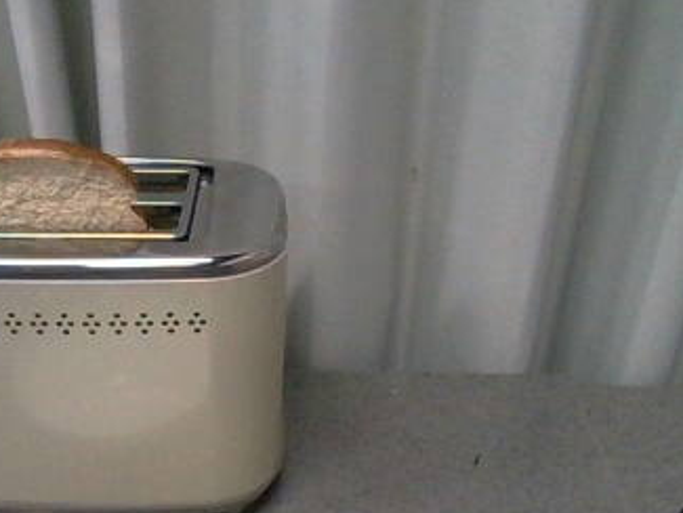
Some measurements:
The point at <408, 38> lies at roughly 615 mm from the camera.
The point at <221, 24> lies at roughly 607 mm from the camera.
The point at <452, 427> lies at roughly 601 mm from the camera.
